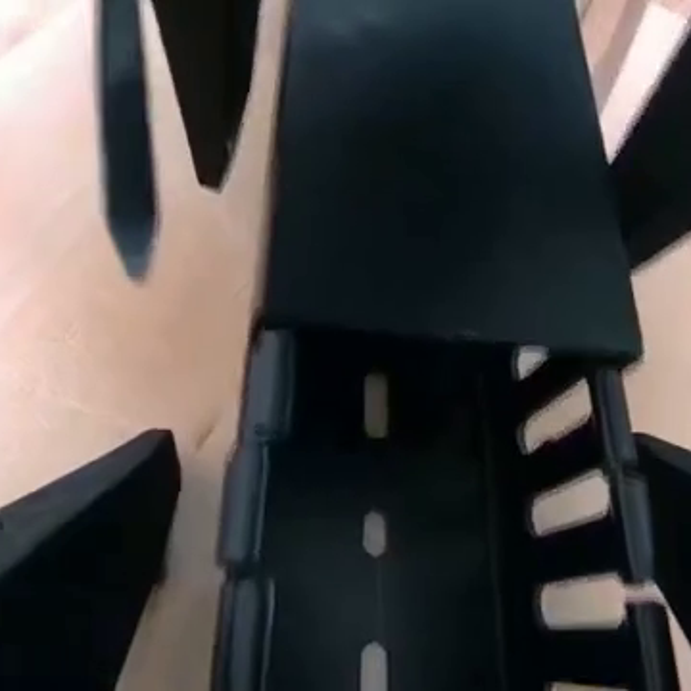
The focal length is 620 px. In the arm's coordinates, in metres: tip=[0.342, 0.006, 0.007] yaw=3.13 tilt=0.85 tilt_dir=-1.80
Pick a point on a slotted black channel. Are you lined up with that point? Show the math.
Slotted black channel: at (428, 478)
Going straight down, the gripper lands at: (403, 460)
Error right in the picture ≈ 0.005 m
Error up in the picture ≈ -0.003 m
Picture right, in the arm's axes = (cos(yaw), sin(yaw)) = (cos(3.13), sin(3.13)) = (-1.000, 0.012)
Picture up, in the arm's axes = (-sin(yaw), cos(yaw)) = (-0.012, -1.000)
Move = error right · picture right + error up · picture up = 0.005 · (-1.000, 0.012) + (-0.003) · (-0.012, -1.000) = (-0.005, 0.003) m
New position = tip + move = (0.342, 0.006) + (-0.005, 0.003) = (0.337, 0.009) m
Distance to move = √((-0.005)² + 0.003²) = 0.006 m
Lined up (within 0.02 m)? 0.006 < 0.02, so yes
